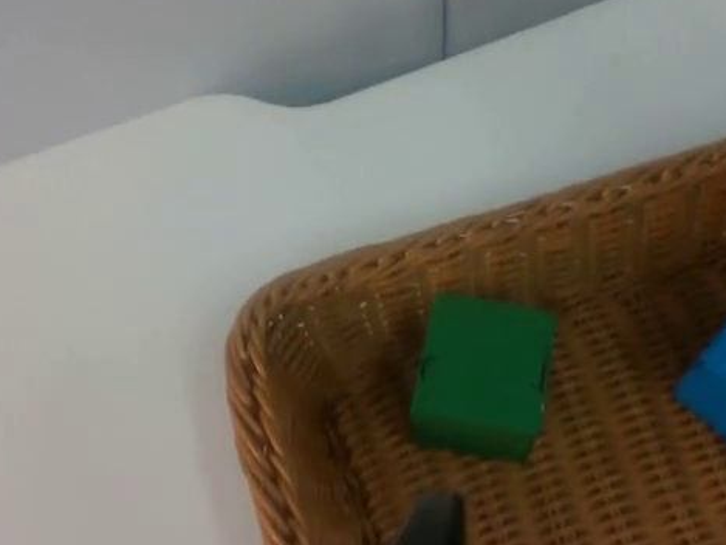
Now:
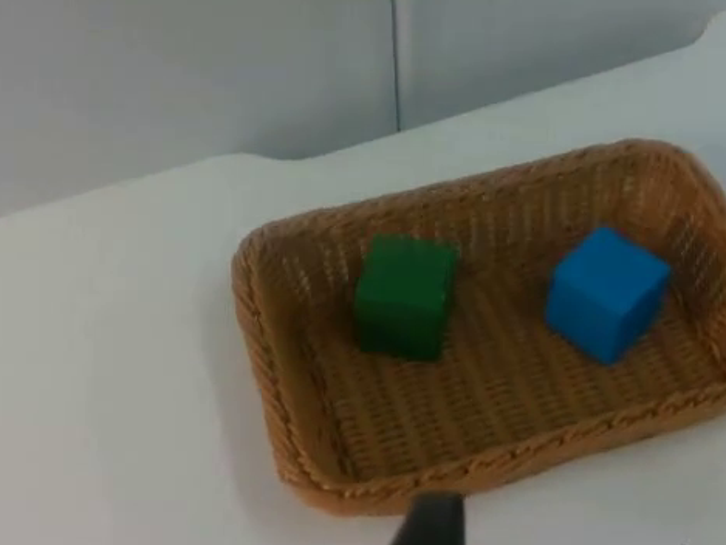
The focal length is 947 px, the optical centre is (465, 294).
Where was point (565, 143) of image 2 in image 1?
[687, 74]
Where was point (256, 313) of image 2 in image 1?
[267, 445]
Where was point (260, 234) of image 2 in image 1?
[266, 301]
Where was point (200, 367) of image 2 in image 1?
[190, 461]
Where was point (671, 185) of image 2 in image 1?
out of view
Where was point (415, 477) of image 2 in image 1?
out of view
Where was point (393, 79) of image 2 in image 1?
out of view
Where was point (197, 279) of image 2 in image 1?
[177, 312]
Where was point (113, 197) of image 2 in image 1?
[49, 171]
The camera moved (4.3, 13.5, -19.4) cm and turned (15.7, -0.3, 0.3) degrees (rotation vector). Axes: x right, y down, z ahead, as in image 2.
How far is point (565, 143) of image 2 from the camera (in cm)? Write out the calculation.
Same point in image 1: (687, 74)
Lens distortion: small
Without the rotation = (687, 74) rotated by (-15.7, 0.3, -0.3) degrees = (686, 336)
Parallax in y = 336 - 143 = 193 px
Pixels from centre = 336 - 294 = 42 px
Depth = (focal length × move down - pixels from centre × move ahead) / parallax = (947 × 13.5 - 42 × (-19.4)) / 193 = (12784.5 - (-814.8)) / 193 = 13599.3 / 193 = 70.5 cm
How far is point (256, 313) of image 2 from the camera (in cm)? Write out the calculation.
Same point in image 1: (267, 445)
Lens distortion: small
Without the rotation = (267, 445) rotated by (-15.7, 0.3, -0.3) degrees = (257, 732)
Parallax in y = 732 - 313 = 419 px
Pixels from centre = 732 - 294 = 438 px
Depth = (focal length × move down - pixels from centre × move ahead) / parallax = (947 × 13.5 - 438 × (-19.4)) / 419 = (12784.5 - (-8497.2)) / 419 = 21281.7 / 419 = 50.8 cm
